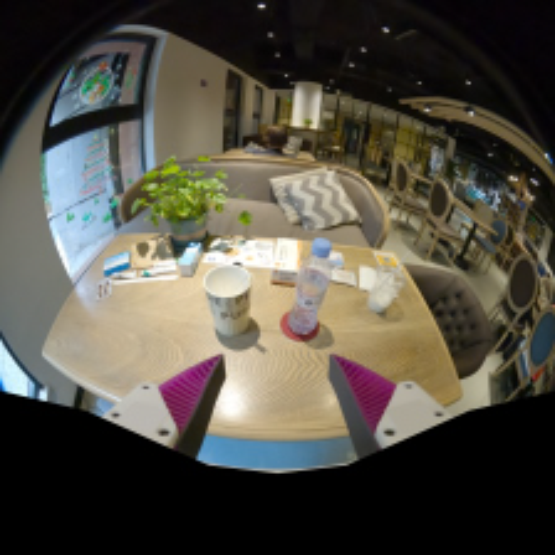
The camera's distance to the small white cup near <382, 288> comes out to 49.4 cm.
Between the round wooden table near <273, 372> and the potted green plant near <177, 196>, the distance is 53.7 cm.
The camera is separated from point <442, 281> by 83.8 cm.
The estimated depth of the potted green plant near <177, 196> from the camera is 55.7 cm.
The range offset of the patterned cushion near <315, 199> beyond the grey chair near <457, 310> is 55.9 cm.
Of point <328, 112> and the grey cup near <229, 301>, the more distant from the viewpoint is point <328, 112>.
The direct distance between the small white cup near <382, 288> and the grey cup near <229, 301> works out to 36.7 cm.
The picture puts the round wooden table near <273, 372> at a depth of 39.3 cm.
